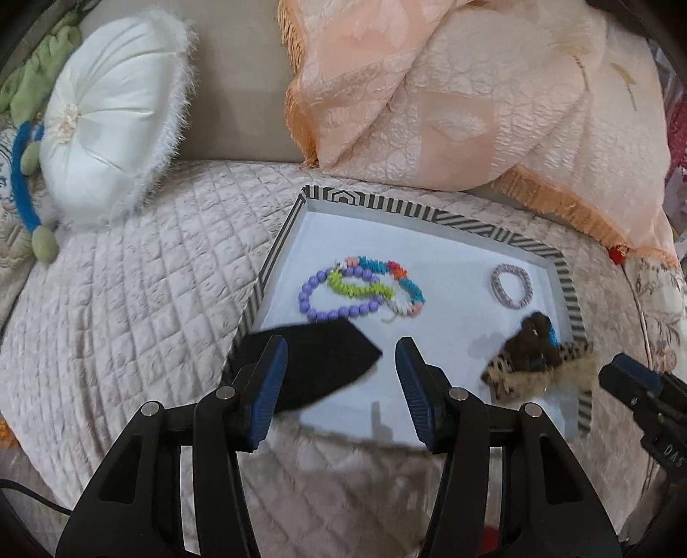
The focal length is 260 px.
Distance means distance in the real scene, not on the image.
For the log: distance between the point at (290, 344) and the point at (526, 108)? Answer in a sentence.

The Euclidean distance from the point at (290, 344) to the point at (526, 108) measures 36.5 cm.

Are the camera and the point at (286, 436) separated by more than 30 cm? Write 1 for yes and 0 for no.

0

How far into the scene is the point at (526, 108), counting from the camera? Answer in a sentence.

From the viewpoint of this photo, the point at (526, 108) is 21.0 cm away.

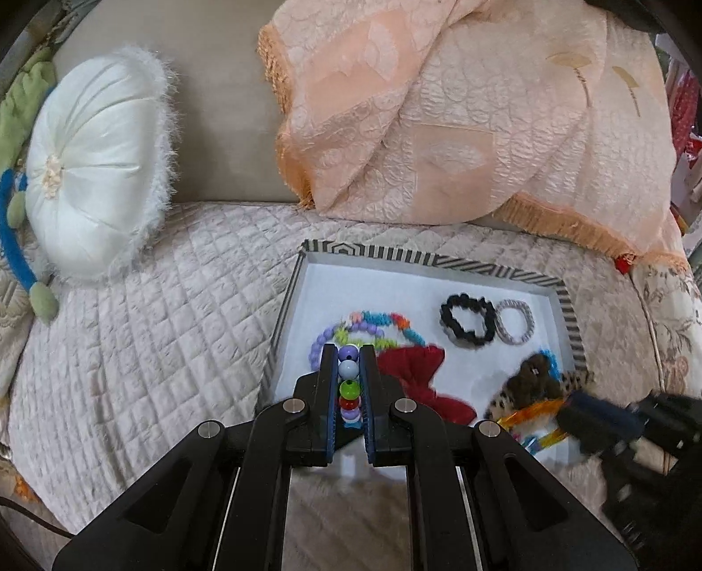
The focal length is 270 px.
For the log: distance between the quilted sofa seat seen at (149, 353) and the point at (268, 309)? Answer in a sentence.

The Euclidean distance from the quilted sofa seat seen at (149, 353) to the point at (268, 309) measures 15.6 cm.

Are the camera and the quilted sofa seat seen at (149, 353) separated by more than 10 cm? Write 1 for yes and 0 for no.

1

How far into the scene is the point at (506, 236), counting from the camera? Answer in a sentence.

From the viewpoint of this photo, the point at (506, 236) is 36.3 cm away.

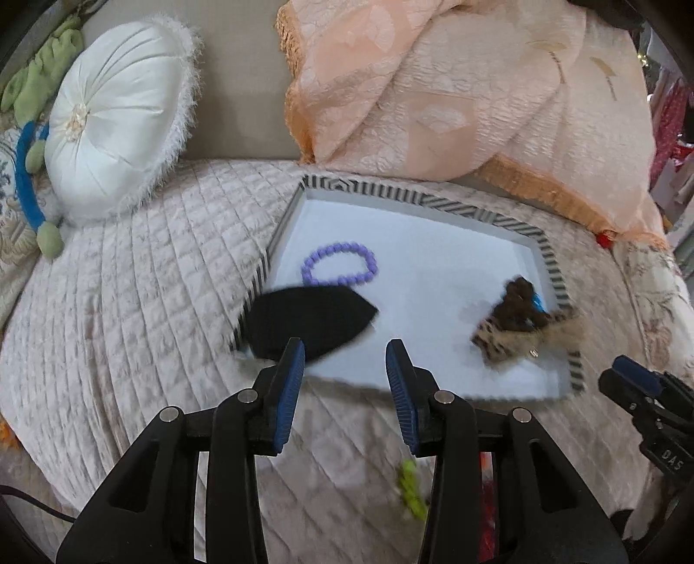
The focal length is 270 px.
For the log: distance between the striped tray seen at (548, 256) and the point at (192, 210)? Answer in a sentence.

The Euclidean distance from the striped tray seen at (548, 256) to the point at (192, 210) measures 48.1 cm.

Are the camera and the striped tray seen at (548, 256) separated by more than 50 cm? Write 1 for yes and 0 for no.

0

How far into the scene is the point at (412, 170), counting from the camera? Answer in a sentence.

From the viewpoint of this photo, the point at (412, 170) is 35.9 cm away.

